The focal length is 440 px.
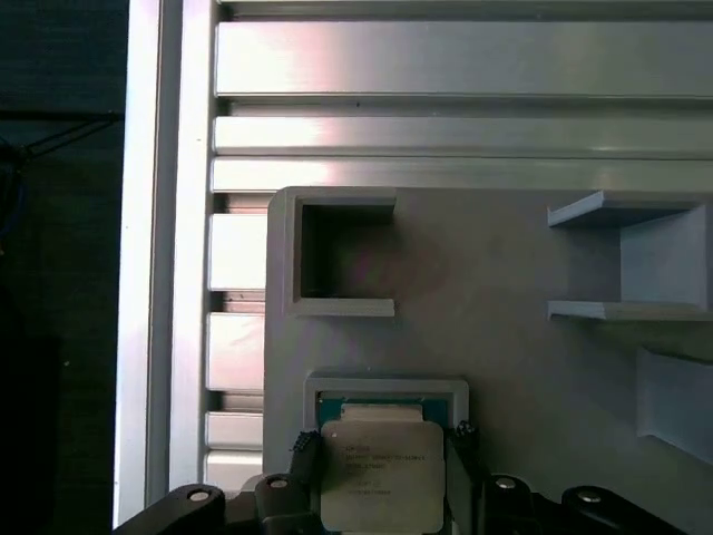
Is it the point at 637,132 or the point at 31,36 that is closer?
the point at 637,132

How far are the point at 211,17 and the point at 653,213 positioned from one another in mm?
183

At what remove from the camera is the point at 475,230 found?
0.170 metres

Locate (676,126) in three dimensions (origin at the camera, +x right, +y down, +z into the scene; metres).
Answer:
(0.129, -0.059, 0.175)

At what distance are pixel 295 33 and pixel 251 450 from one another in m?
0.171

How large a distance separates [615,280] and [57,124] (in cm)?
113.9

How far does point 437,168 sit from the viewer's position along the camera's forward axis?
0.584 feet

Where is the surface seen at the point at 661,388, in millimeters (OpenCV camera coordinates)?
(109, 41, 156)

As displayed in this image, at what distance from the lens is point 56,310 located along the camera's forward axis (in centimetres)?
104.0

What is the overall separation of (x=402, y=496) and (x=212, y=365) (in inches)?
3.47

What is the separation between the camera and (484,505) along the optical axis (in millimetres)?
104

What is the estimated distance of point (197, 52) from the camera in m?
0.182

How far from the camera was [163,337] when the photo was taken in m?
0.180

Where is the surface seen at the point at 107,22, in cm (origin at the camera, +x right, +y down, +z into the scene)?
(-60.5, -61.3, 106.7)

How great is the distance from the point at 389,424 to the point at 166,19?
0.185 m

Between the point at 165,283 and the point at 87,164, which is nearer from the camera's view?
the point at 165,283

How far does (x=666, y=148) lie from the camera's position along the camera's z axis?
174mm

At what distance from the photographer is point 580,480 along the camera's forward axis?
16.5 cm

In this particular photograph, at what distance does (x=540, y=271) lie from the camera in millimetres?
168

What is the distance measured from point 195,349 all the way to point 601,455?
16.3cm
